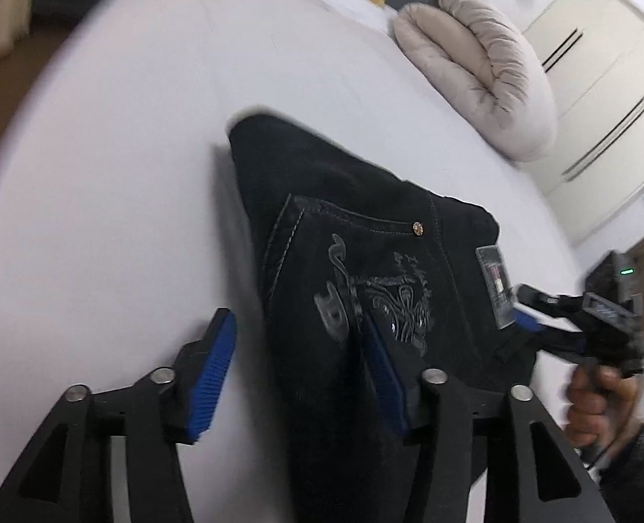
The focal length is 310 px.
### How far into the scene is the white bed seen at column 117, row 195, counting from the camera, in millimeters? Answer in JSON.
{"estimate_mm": 113}

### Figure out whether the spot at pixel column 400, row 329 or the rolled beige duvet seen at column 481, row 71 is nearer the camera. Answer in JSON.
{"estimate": "spot at pixel column 400, row 329"}

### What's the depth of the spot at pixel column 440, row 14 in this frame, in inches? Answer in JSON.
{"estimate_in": 31.9}

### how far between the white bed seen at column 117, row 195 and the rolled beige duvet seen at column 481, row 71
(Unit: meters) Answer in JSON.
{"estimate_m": 1.066}

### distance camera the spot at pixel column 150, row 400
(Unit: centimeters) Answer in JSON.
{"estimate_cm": 6.3}

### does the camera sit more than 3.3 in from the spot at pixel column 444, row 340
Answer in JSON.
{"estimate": true}

